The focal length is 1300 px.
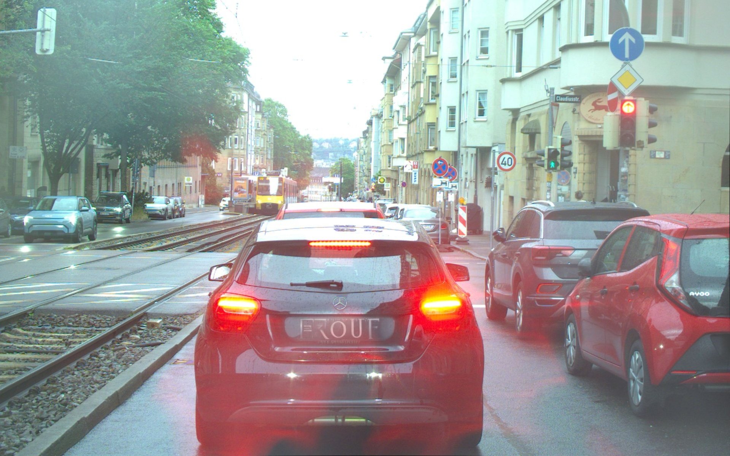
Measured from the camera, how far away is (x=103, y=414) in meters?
8.85

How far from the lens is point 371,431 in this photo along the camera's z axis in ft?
25.0

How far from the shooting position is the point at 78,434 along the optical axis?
26.7 feet

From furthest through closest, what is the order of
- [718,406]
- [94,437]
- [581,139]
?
[581,139]
[718,406]
[94,437]

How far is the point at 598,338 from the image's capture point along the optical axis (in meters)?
11.0

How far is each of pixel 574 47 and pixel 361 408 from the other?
95.8 feet

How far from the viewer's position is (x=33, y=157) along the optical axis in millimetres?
67322

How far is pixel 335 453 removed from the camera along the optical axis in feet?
24.9

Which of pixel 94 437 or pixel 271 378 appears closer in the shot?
pixel 271 378

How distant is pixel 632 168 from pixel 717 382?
101 ft

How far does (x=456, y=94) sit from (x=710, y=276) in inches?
2530

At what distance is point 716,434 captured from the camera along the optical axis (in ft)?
29.3

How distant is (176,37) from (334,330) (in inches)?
2186

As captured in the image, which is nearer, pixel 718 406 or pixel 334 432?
pixel 334 432

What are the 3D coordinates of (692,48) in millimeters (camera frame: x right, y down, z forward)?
(8576, -4513, 33890)

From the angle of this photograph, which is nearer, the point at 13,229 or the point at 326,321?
the point at 326,321

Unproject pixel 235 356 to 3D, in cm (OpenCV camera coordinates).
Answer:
(-74, 77, 759)

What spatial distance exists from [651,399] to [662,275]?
34.8 inches

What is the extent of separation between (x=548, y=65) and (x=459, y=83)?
28131 millimetres

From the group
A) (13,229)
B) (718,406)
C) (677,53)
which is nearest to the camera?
(718,406)

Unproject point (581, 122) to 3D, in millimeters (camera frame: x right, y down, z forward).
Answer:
(6214, -2837, 37027)

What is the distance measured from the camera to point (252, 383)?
7.63 m

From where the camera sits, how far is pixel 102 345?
13.4m
